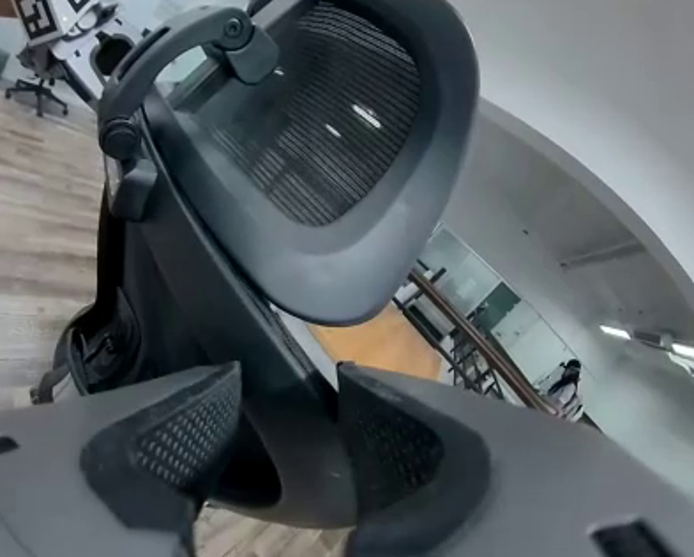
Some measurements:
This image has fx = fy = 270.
<question>From where this photo was taken, how far away is the spot at (x=129, y=11)? In meters, please. Leave out the unit.</question>
<answer>1.3</answer>
<question>distance the spot at (x=129, y=11) and the spot at (x=505, y=50)
In meters, please. Leave out the unit.</question>
<answer>3.5</answer>
<question>Find the distance between the spot at (x=75, y=278) and the camera. In meters, please. Leave out the unit.</question>
<answer>0.9</answer>
<question>In three-dimensional space, how far apart are the spot at (x=75, y=278) and the spot at (x=490, y=57)? In meters, please. Leave out the unit.</question>
<answer>2.9</answer>
<question>Please tell me the depth of the spot at (x=505, y=50) as seen from the camera. In meters, please. Leave out the unit.</question>
<answer>1.4</answer>
<question>What's the distance from my viewpoint to the spot at (x=490, y=57)? In meters, please. Leave out the unit.</question>
<answer>1.4</answer>
